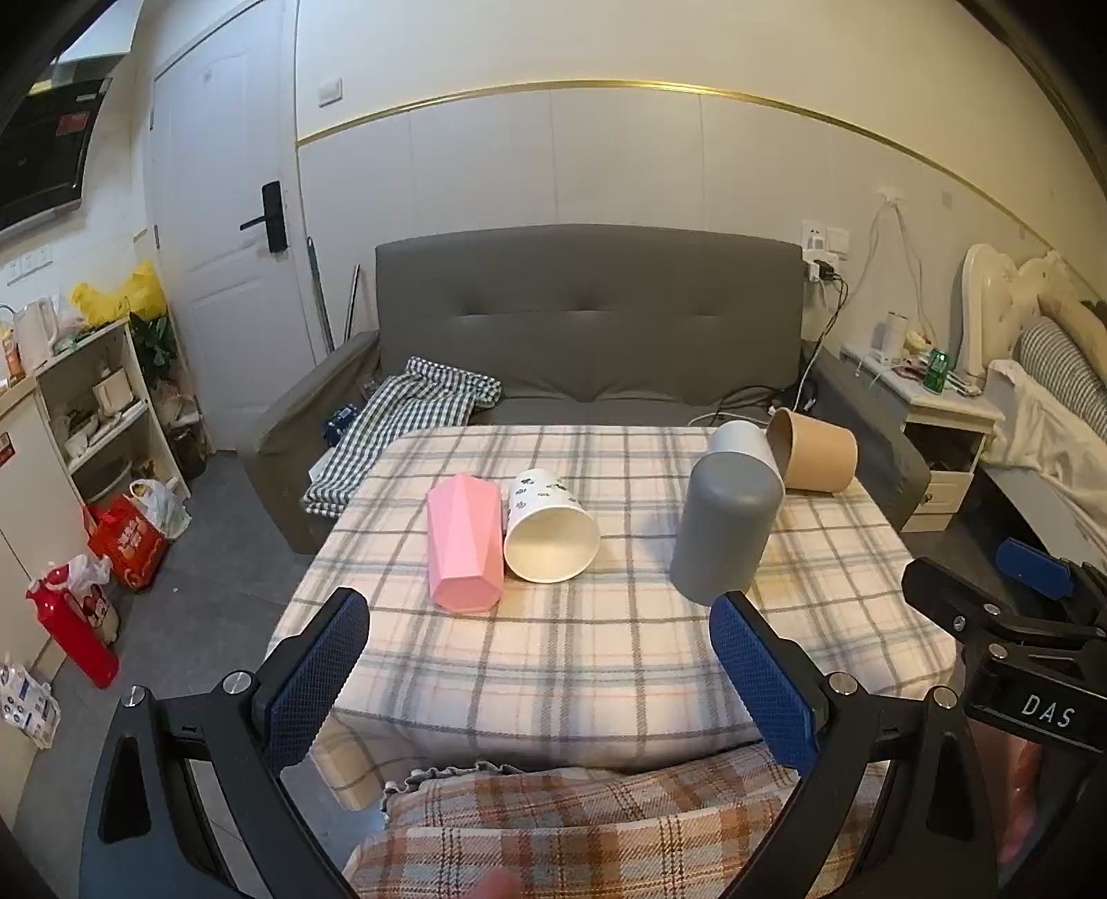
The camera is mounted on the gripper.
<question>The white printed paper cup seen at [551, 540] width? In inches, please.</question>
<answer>I'd say 2.8 inches.</answer>
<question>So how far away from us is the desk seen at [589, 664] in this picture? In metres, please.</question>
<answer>About 0.265 metres.</answer>
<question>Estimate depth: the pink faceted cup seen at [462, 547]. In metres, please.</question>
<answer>Approximately 0.293 metres.</answer>
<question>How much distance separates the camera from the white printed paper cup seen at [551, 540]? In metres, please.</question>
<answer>Approximately 0.328 metres.</answer>
